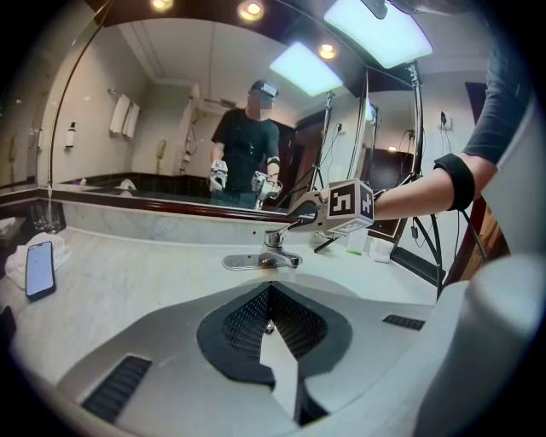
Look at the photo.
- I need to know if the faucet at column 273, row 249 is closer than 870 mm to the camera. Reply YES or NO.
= YES.
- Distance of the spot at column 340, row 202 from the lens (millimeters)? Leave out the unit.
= 200
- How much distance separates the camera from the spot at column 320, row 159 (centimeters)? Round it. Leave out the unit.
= 81
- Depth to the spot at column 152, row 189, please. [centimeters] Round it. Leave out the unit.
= 128
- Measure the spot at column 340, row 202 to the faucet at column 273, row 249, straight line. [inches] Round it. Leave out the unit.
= 9
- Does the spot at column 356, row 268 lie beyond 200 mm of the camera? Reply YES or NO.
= YES.
